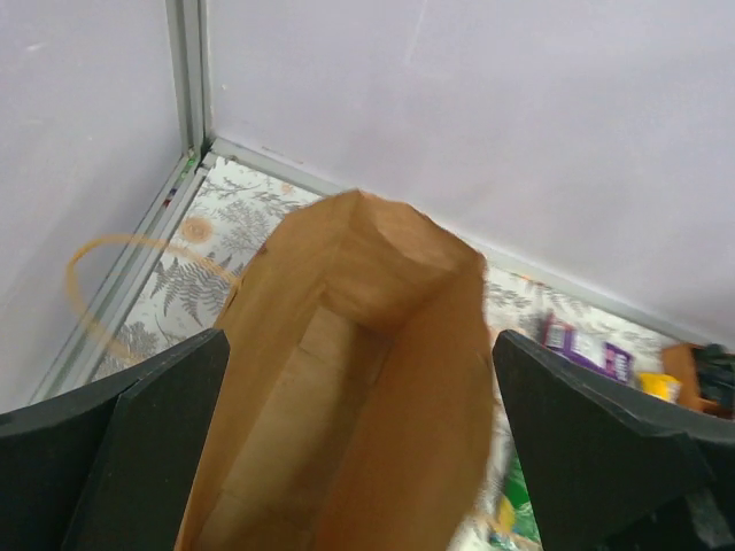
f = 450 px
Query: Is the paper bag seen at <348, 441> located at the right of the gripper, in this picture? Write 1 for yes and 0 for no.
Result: 0
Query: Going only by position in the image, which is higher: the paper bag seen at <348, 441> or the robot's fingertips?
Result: The robot's fingertips are higher in the image.
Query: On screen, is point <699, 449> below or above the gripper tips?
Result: In the shot, point <699, 449> is below the gripper tips.
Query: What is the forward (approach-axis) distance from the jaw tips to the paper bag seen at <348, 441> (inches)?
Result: The paper bag seen at <348, 441>: 4.3 in.
